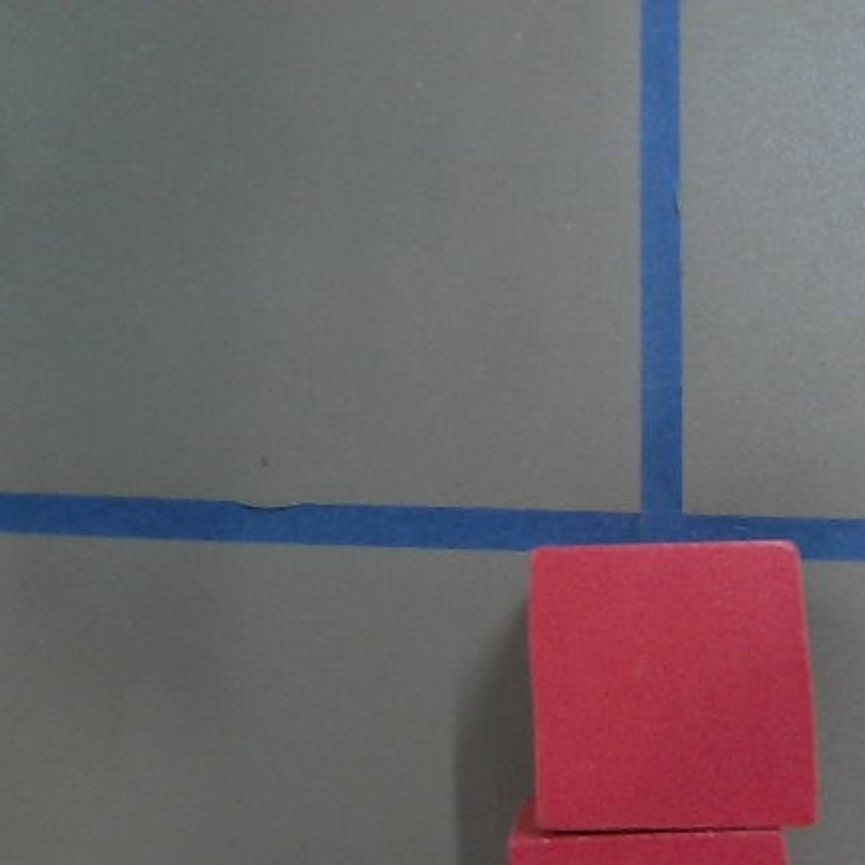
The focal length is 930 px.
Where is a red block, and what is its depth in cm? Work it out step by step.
Location: (672, 703)
Endpoints: (666, 545), (677, 827)
Size in the image = sqrt((677 - 666)^2 + (827 - 545)^2) = 282 px
Actual size ≈ 5.0 cm
Depth = focal length * actual size / size in the image = 930 * 5.0 / 282 = 16.5 cm
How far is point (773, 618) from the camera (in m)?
0.169
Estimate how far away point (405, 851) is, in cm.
21.4
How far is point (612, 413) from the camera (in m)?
0.226
